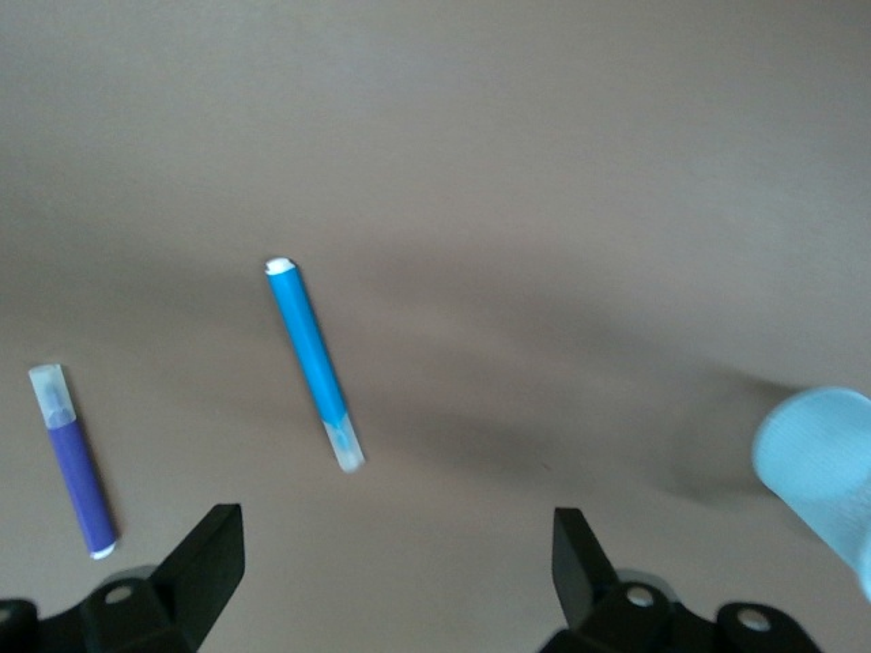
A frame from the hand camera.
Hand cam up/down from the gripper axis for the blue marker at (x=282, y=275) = up
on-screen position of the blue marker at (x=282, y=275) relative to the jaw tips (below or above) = above
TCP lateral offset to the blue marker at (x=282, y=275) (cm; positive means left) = 7.1
